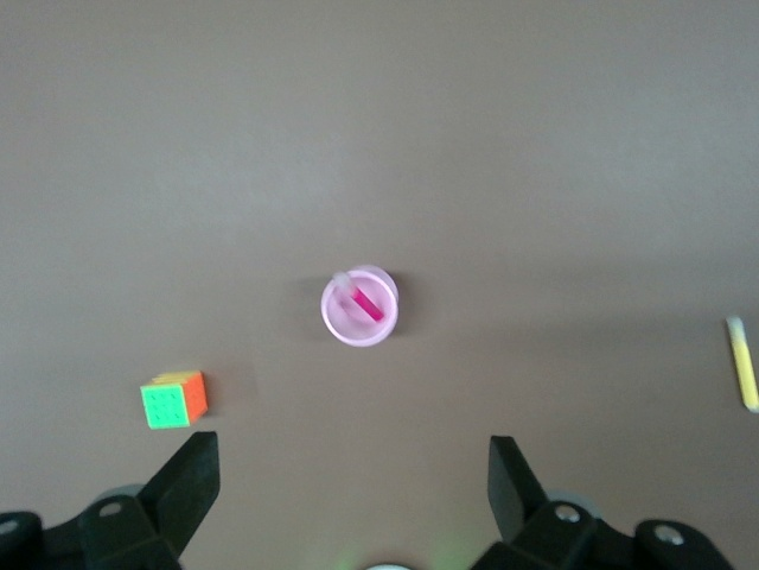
Relative to my gripper, is the pink marker at x=344, y=279 on the left or the right? Answer in a sentence. To center on the pink marker at x=344, y=279, the arm must translate left.
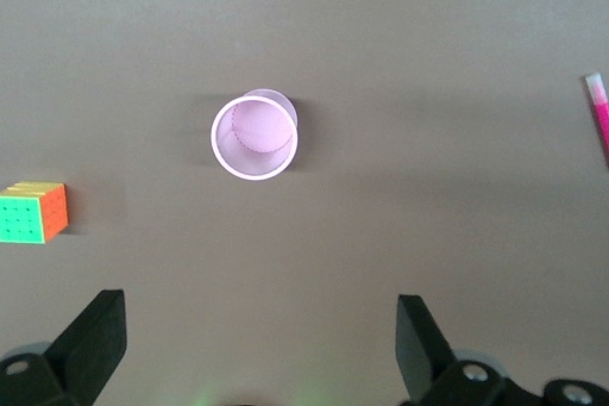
Relative to my gripper, is the light pink cup at x=253, y=136 on the left or the right? Answer in a sentence. To center on the light pink cup at x=253, y=136, the arm must translate left.
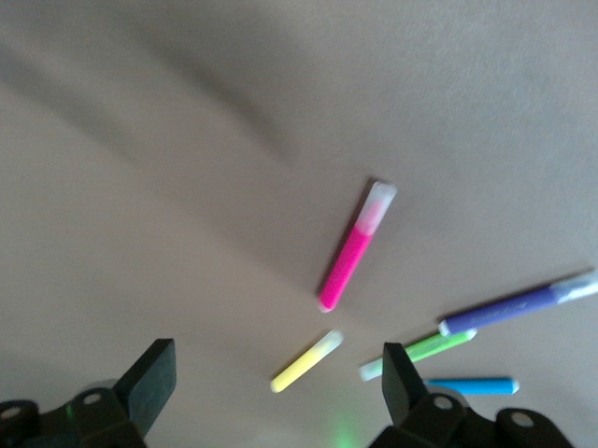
Relative to my gripper, is the blue marker at x=468, y=386 on the left or the right? Answer in a sentence. To center on the blue marker at x=468, y=386, the arm must translate right.
